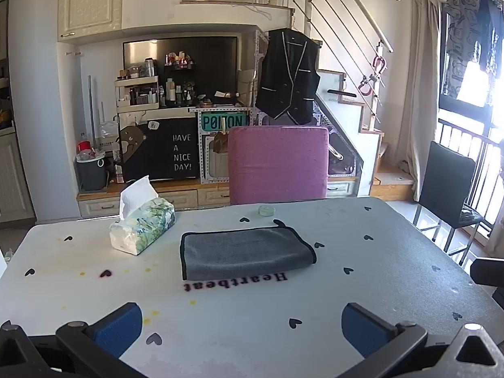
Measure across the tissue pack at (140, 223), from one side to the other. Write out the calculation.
Real size ~ 13.0 cm
Edge pixels: (120, 200), (155, 240)
Size in the image = sqrt((155 - 120)**2 + (240 - 200)**2) = 53 px
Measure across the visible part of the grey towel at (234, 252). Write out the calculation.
Real size ~ 29.3 cm
Edge pixels: (181, 260), (305, 242)
Size in the image = sqrt((305 - 181)**2 + (260 - 242)**2) = 125 px
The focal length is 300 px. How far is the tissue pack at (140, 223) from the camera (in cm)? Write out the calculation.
Distance from the camera = focal length * real size / size in the image = 300 * 13.0 / 53 = 73.6 cm
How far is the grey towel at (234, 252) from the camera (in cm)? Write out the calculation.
Distance from the camera = focal length * real size / size in the image = 300 * 29.3 / 125 = 70.3 cm
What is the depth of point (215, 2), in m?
1.59
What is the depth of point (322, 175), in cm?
221.7
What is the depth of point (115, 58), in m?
2.04
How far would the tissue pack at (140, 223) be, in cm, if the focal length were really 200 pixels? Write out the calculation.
Distance from the camera = focal length * real size / size in the image = 200 * 13.0 / 53 = 49.1 cm
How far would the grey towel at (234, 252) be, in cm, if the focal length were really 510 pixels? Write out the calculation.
Distance from the camera = focal length * real size / size in the image = 510 * 29.3 / 125 = 119.5 cm
